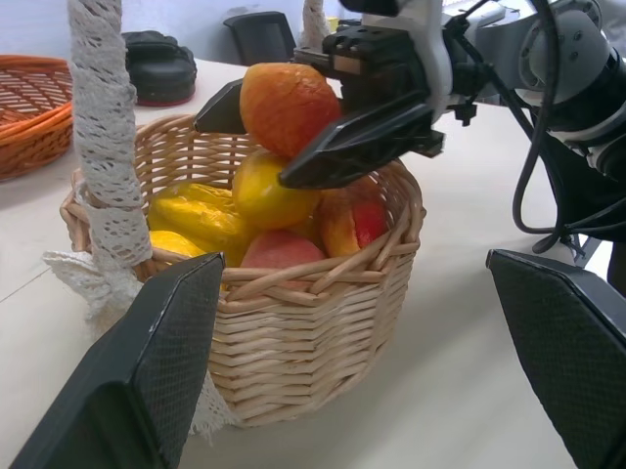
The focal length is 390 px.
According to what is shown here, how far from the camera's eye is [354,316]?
17.3 cm

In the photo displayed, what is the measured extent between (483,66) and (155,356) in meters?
0.215

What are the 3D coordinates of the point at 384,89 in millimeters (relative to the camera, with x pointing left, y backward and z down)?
(-35, -179, -70)

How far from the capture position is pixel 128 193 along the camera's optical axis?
12.6cm

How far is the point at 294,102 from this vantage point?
17.9 cm

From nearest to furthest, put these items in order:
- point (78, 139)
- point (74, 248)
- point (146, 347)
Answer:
point (146, 347) < point (78, 139) < point (74, 248)

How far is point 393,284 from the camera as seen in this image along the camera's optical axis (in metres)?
0.185

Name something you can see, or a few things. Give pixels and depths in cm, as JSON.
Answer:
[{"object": "orange-red mango-like fruit", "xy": [287, 106], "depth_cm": 17.9}]

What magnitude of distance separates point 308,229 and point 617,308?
0.181 meters

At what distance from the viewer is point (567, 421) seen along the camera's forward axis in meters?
0.070

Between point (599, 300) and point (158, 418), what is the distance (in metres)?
0.076

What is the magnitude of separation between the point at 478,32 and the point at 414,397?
0.212 metres

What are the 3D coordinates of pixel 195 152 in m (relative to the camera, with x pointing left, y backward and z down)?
(0.088, -0.293, -0.066)

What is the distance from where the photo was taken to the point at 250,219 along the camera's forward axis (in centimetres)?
21.4

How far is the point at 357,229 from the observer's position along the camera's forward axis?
21.1cm

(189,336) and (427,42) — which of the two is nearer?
(189,336)

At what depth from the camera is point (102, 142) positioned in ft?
0.373

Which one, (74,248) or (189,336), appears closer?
(189,336)
